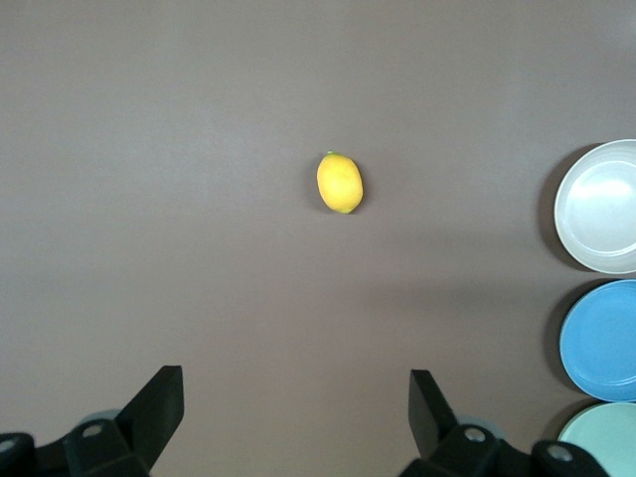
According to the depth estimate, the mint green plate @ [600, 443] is 609 millimeters from the camera.
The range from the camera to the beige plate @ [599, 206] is 569 millimeters.
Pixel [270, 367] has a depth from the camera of 622 millimeters.
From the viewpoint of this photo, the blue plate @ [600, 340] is 597 millimeters away.
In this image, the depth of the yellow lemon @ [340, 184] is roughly 537 millimeters.
